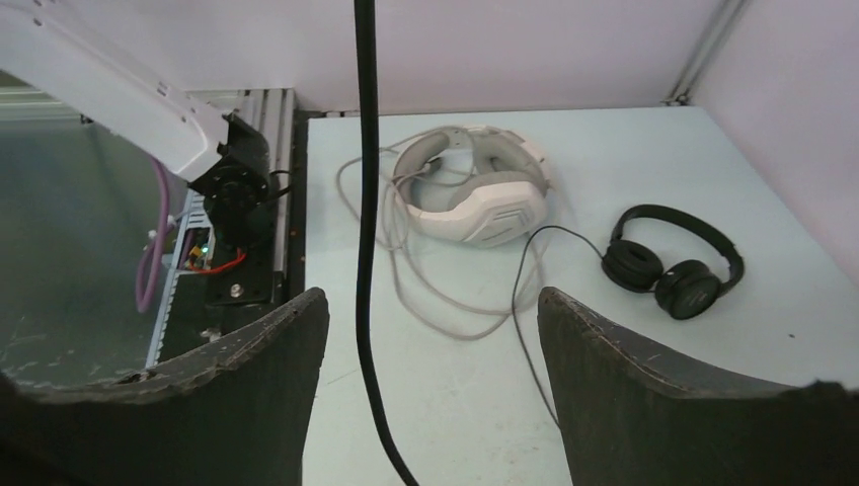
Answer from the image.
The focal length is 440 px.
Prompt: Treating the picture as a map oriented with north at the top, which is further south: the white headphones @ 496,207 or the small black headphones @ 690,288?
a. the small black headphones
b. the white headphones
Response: a.

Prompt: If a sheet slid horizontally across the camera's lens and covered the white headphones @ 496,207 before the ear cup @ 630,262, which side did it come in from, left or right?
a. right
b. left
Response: b.

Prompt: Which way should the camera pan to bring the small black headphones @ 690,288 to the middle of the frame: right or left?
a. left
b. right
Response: b.

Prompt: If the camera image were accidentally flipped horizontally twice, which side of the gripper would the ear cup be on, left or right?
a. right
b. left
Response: a.

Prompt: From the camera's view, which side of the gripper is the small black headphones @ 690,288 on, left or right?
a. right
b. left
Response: a.

